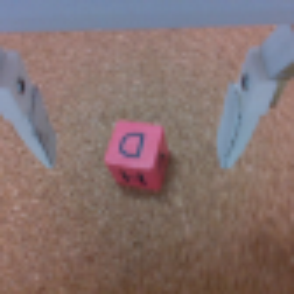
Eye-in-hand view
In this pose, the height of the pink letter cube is four centimetres.
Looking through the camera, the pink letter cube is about twenty-four centimetres away.
